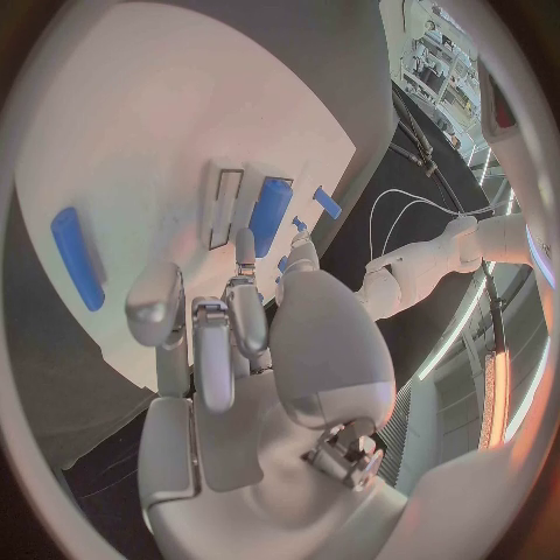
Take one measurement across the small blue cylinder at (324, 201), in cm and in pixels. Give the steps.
Actual span ≈ 4.4 cm
Opposite edges: (315, 191), (338, 215)
Span in the image = √((338 - 315)² + (215 - 191)²) = 33 px
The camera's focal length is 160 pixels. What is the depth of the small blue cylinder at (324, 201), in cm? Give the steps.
Distance from the camera = focal length · actual span / span in the image = 160 · 4.4 / 33 = 21.3 cm
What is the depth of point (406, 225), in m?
0.507
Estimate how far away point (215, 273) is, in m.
0.173
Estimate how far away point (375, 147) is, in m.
0.322
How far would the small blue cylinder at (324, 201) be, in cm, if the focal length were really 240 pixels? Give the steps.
Distance from the camera = focal length · actual span / span in the image = 240 · 4.4 / 33 = 32.0 cm
